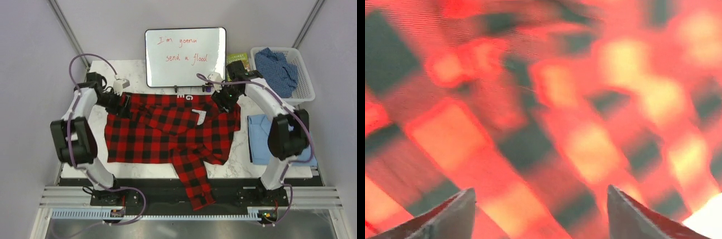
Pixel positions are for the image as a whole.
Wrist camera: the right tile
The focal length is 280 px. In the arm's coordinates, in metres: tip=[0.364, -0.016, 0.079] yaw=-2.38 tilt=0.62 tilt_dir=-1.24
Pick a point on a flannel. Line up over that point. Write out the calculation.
Flannel: pixel (525, 128)
Going straight down, the gripper lands at: (512, 152)
Error right in the image ≈ 0.011 m
Error up in the image ≈ 0.017 m
Image right, in the arm's axes = (cos(yaw), sin(yaw)) = (cos(-2.38), sin(-2.38)) = (-0.724, -0.690)
Image up, in the arm's axes = (-sin(yaw), cos(yaw)) = (0.690, -0.724)
Move = error right × image right + error up × image up = 0.011 × (-0.724, -0.690) + 0.017 × (0.690, -0.724) = (0.004, -0.020) m
Target = tip + move = (0.364, -0.016) + (0.004, -0.020) = (0.368, -0.036) m
Distance to move = √(0.004² + (-0.020)²) = 0.02040 m
Lined up before moving (within 0.02 m)? 0.02040 ≥ 0.02, so no
